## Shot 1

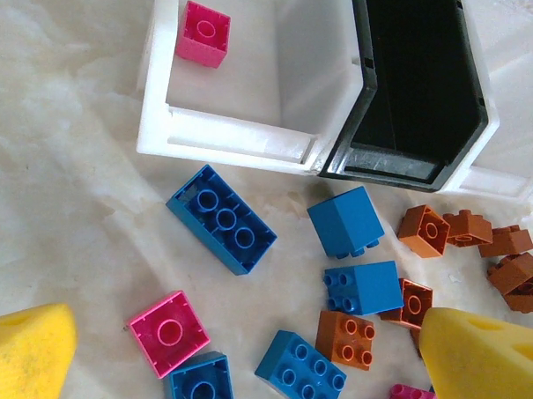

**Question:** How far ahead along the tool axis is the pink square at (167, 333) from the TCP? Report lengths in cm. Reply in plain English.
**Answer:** The gripper's remaining advance to be level with the pink square at (167, 333) is 6.1cm.

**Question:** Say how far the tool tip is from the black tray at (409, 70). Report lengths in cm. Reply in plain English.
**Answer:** Straight-line range from the fingertips to the black tray at (409, 70): 30.3cm.

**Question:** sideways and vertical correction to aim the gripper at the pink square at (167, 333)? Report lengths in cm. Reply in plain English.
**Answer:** In the wrist camera view, aligning the jaws with the pink square at (167, 333) takes a move of 4.2cm to the left and 7.1cm down.

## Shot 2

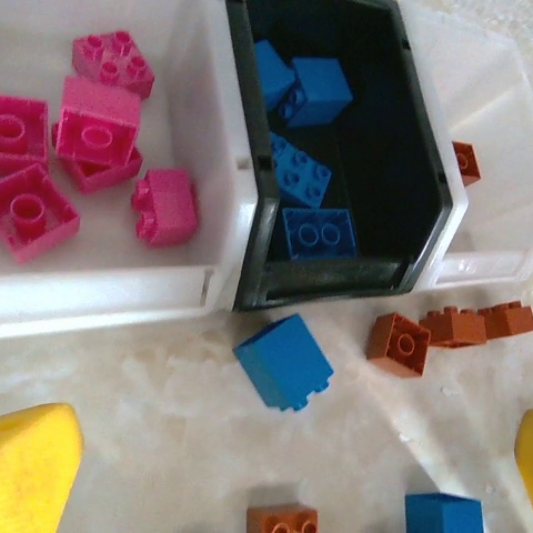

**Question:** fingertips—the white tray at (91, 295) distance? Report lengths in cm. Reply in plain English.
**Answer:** Distance from the fingertips to the white tray at (91, 295): 12.5cm.

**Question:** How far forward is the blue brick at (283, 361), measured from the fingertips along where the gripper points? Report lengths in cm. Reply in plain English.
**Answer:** The blue brick at (283, 361) lies ahead of the gripper tips, along the gripper axis, by 11.1cm.

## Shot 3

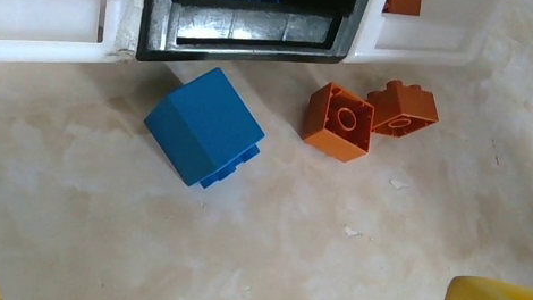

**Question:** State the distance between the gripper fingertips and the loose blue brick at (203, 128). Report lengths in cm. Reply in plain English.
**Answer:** The gap between the jaw tips and the loose blue brick at (203, 128) is about 10.2cm.

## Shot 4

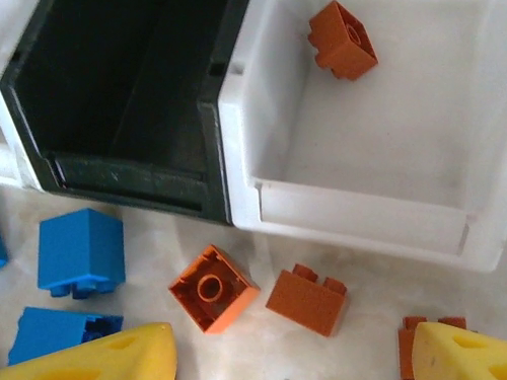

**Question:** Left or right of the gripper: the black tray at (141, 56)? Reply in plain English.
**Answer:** Horizontally, the black tray at (141, 56) is offset from the gripper to the left.

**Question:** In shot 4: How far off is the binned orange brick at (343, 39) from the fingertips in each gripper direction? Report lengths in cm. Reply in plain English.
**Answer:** Along the gripper's own axes, the binned orange brick at (343, 39) is offset from the fingertips by 2.7cm to the right, 5.4cm up and 15.7cm forward.

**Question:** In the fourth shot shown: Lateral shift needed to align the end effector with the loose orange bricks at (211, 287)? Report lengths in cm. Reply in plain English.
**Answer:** The left-right offset of the loose orange bricks at (211, 287) with respect to the end effector is 4.1cm to the left.

